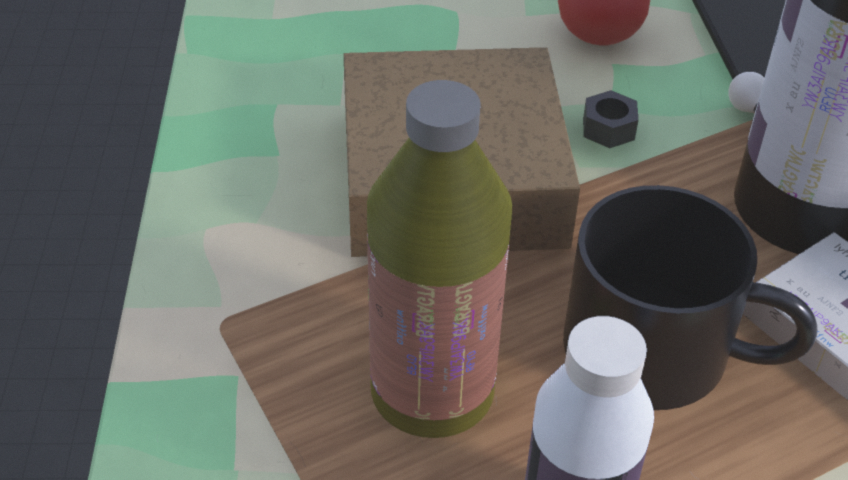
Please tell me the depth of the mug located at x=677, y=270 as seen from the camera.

That's 659 millimetres.

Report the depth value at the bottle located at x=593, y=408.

Roughly 475 millimetres.

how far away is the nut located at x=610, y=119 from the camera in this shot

753 millimetres.

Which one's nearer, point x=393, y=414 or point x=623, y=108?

Point x=393, y=414 is closest.

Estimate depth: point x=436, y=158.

497 millimetres, roughly.

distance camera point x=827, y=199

I'd estimate 664 millimetres.

